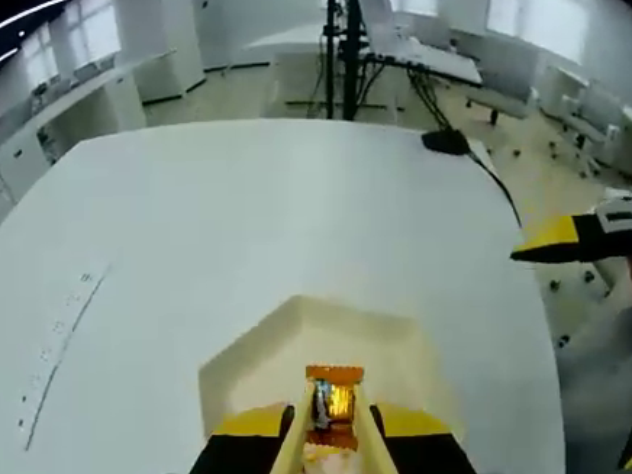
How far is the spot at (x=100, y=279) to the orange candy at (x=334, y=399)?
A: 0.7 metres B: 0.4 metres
B: 0.4 metres

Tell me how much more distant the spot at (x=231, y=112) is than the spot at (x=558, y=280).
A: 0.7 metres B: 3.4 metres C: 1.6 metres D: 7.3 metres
C: 1.6 metres

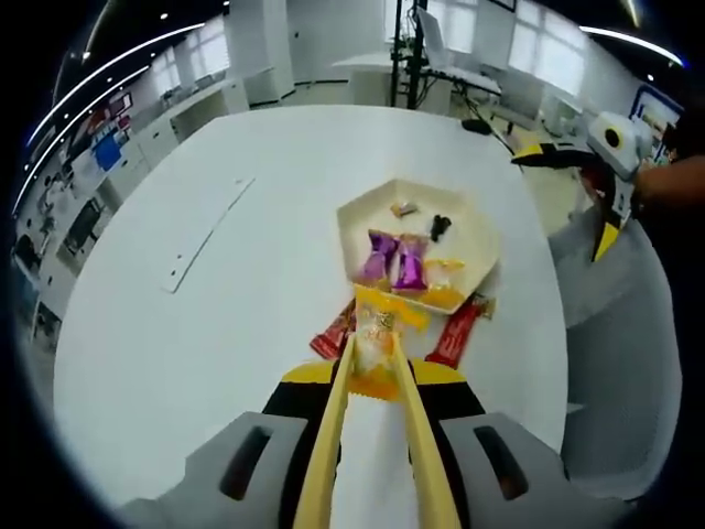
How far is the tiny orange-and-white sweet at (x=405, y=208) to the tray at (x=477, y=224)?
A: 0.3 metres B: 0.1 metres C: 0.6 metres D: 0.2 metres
B: 0.1 metres

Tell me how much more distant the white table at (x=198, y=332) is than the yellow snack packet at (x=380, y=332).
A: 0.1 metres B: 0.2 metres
A: 0.1 metres

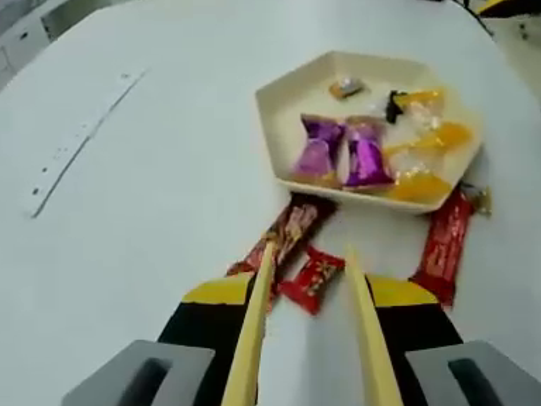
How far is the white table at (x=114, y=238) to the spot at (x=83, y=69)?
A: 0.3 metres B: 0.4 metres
B: 0.4 metres

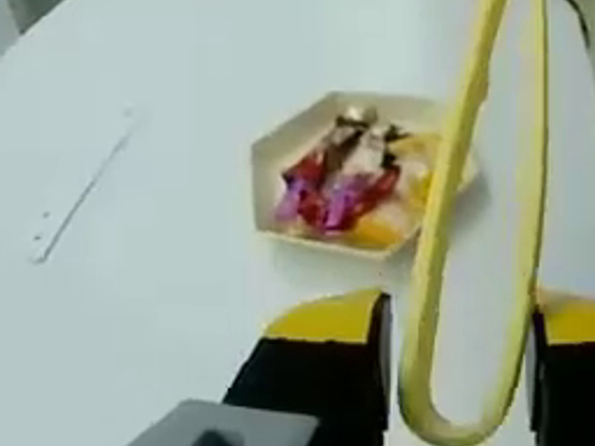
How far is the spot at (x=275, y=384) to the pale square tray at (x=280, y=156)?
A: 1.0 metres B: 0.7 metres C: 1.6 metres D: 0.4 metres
D: 0.4 metres

